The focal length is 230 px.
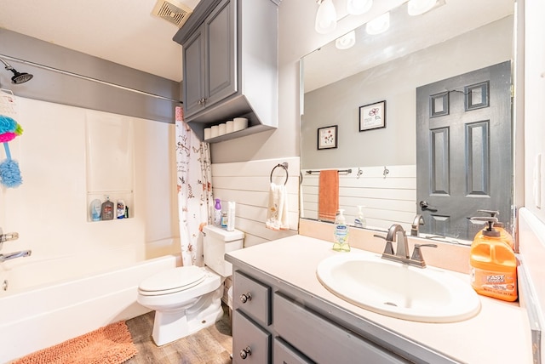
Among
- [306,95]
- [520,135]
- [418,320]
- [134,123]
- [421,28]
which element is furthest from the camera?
[134,123]

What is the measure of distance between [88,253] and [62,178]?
73cm

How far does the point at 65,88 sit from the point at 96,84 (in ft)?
0.82

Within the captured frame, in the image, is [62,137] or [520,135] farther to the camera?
[62,137]

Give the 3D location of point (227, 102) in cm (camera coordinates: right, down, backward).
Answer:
(-30, -53, -152)

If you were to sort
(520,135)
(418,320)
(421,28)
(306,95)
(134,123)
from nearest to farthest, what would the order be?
(418,320), (520,135), (421,28), (306,95), (134,123)

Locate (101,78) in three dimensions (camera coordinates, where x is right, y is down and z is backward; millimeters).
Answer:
(-1713, -1038, -2271)

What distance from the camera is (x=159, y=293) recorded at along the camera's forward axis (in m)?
1.47

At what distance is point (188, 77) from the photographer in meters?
1.89

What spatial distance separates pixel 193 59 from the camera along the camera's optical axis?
179 cm

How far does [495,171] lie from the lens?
824 millimetres

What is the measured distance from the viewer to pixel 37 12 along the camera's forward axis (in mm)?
1663

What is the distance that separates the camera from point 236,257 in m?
1.06

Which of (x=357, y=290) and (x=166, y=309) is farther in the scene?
(x=166, y=309)

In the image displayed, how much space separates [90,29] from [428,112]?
2523 mm

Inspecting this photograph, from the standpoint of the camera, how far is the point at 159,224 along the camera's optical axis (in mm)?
2590

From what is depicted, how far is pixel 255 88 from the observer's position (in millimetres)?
1446

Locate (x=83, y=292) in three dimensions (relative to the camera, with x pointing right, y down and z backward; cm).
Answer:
(-139, 82, -166)

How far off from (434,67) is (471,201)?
580 mm

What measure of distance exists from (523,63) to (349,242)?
3.10 feet

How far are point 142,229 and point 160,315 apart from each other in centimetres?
116

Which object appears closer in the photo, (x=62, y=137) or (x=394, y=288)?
(x=394, y=288)

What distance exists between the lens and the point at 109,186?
7.59 ft
